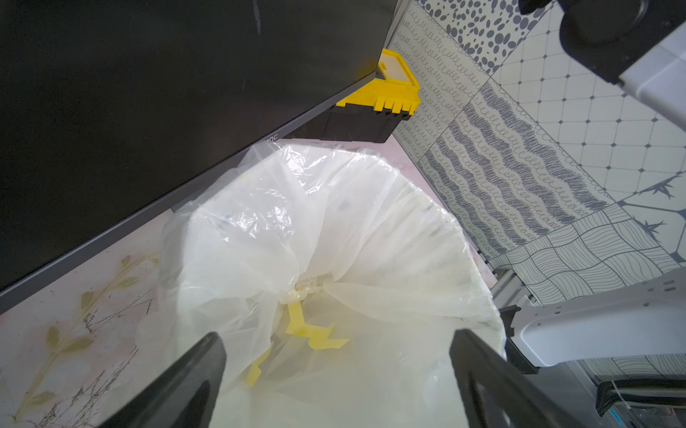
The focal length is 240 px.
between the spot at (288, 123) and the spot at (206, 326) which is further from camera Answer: spot at (288, 123)
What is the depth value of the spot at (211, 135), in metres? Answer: 0.223
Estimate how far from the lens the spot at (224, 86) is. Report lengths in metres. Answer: 0.207
